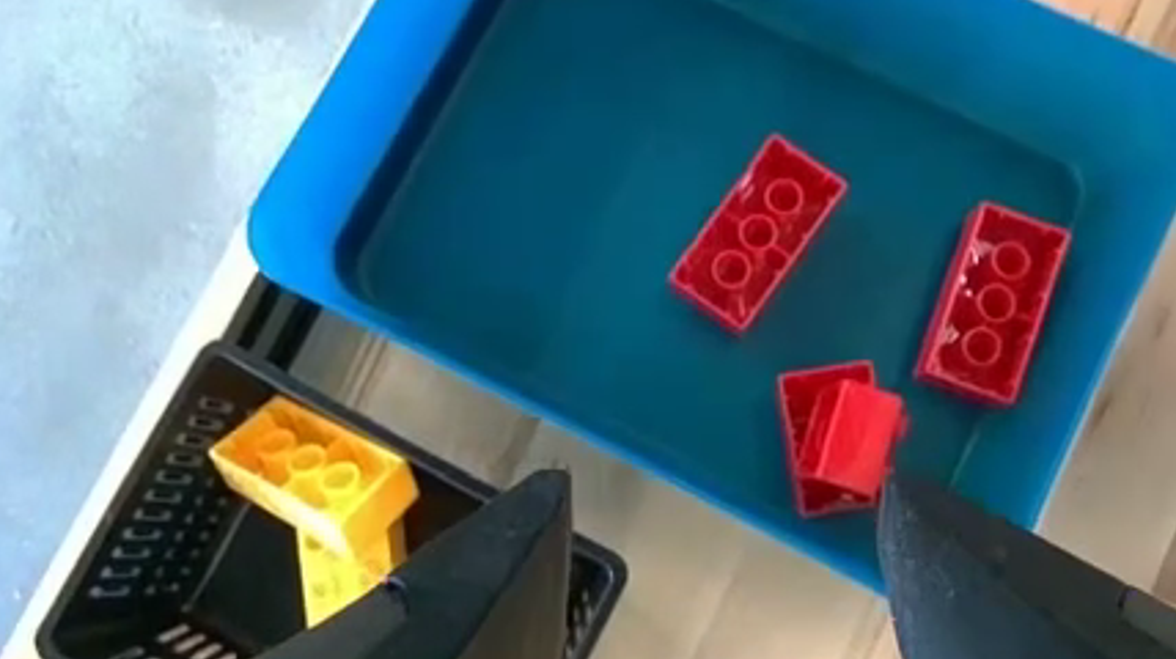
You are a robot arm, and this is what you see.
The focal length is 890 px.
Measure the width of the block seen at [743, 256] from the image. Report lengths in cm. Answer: 4 cm
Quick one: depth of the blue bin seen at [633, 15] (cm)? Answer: 35 cm
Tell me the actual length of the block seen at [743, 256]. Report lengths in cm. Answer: 7 cm
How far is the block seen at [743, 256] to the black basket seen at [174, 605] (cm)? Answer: 24 cm
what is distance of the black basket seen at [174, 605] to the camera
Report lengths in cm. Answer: 32 cm
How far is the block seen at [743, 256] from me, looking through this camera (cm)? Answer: 32 cm
